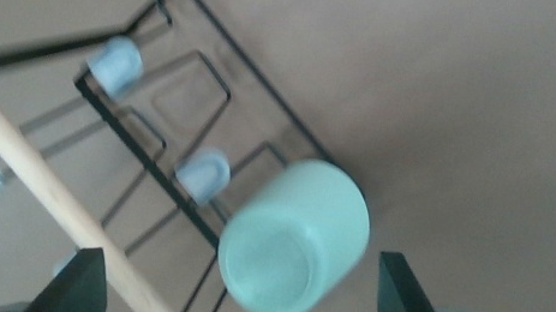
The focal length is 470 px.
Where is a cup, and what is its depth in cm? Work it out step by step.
Pixel: (298, 237)
Opposite edges: (253, 198), (335, 285)
Span in pixels = √((335 - 253)² + (285 - 198)²) = 120 px
Actual span ≈ 6.5 cm
Depth = focal length · actual span / span in pixels = 470 · 6.5 / 120 = 25.5 cm
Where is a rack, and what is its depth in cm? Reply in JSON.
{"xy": [189, 63], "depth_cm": 37.1}
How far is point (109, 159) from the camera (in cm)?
41.0
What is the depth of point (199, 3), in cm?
35.6
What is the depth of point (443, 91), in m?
0.335
